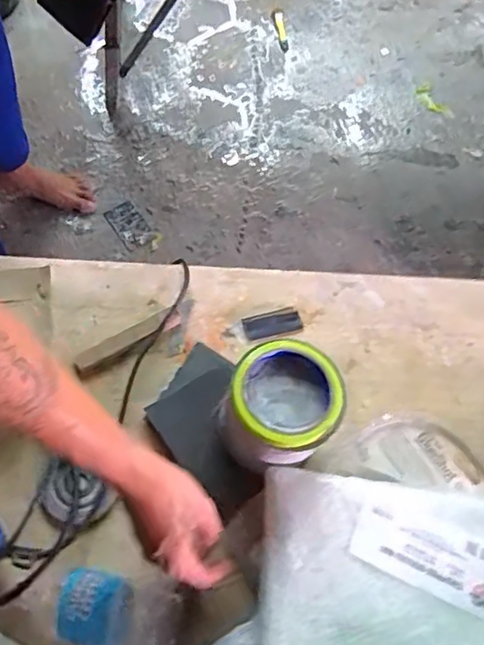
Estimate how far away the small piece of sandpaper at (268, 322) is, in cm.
69.7
